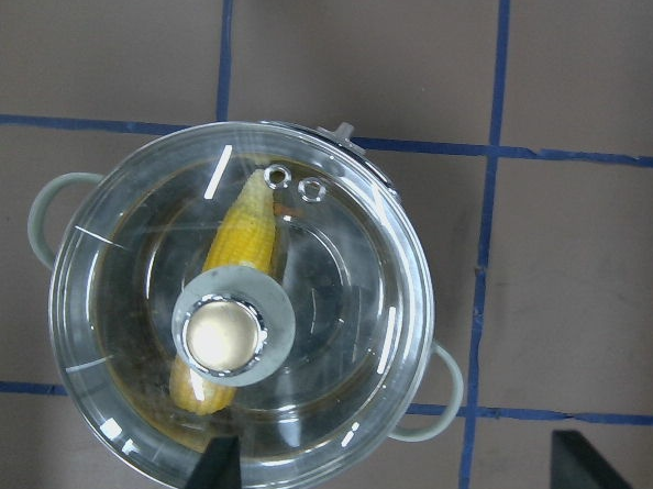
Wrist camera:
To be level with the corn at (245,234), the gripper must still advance 21.0 cm.
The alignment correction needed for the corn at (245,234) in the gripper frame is 8.9 cm left and 5.2 cm up.
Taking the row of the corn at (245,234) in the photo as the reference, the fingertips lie below it.
